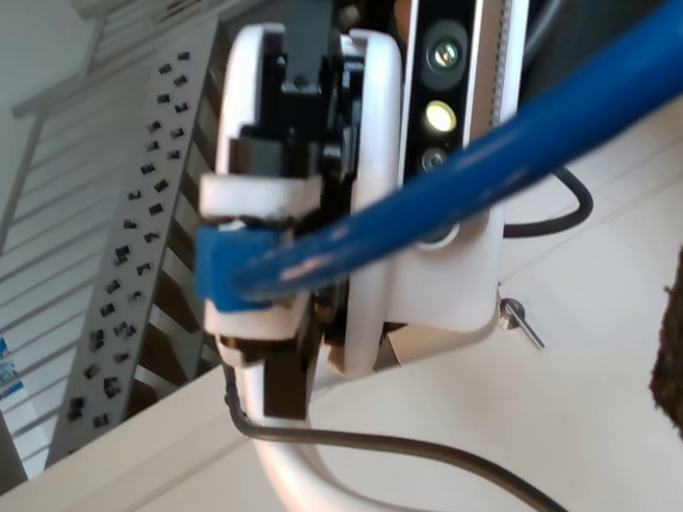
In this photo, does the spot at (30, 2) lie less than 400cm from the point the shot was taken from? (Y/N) Y
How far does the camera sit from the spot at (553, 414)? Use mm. 1307mm
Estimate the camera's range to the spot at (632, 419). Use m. 1.28m
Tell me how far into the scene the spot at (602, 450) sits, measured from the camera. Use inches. 50in
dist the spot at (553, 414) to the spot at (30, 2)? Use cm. 252cm
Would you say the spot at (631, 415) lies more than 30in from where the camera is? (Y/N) Y
